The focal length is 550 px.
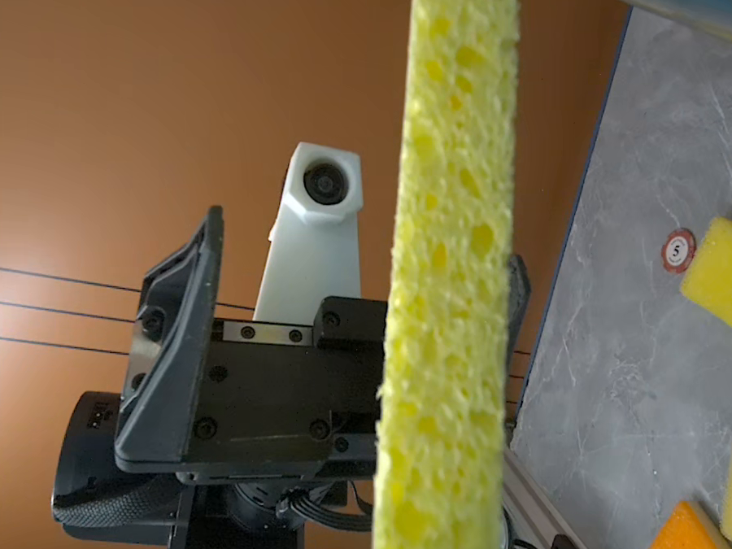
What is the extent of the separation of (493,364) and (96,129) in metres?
0.634

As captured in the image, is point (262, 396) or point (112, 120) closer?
point (262, 396)

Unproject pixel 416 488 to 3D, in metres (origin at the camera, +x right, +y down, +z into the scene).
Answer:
(0.007, 0.026, 0.071)

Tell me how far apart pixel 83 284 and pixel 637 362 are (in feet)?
1.964

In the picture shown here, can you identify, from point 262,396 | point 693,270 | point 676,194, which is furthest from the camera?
point 676,194

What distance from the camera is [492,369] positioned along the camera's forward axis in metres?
0.074

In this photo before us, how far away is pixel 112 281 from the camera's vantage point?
2.141ft

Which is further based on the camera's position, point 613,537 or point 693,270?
point 613,537

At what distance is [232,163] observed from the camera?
64.3 cm

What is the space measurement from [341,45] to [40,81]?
1.010 feet

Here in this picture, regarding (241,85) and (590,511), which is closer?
(590,511)

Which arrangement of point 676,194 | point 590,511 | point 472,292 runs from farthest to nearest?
point 590,511 → point 676,194 → point 472,292

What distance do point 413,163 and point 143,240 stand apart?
62.3 centimetres

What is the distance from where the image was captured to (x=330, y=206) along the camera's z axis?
264 mm

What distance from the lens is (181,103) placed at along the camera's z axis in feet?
2.033

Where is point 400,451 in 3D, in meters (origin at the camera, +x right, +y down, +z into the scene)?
(0.005, 0.022, 0.072)

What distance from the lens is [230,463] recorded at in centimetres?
19.4

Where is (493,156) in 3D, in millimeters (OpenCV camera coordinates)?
(19, -16, 79)

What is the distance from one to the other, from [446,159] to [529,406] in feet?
2.197

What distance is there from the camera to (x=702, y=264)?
436 mm

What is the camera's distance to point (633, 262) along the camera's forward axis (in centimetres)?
54.5

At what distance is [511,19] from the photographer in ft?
0.272

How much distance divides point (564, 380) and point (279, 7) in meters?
0.511
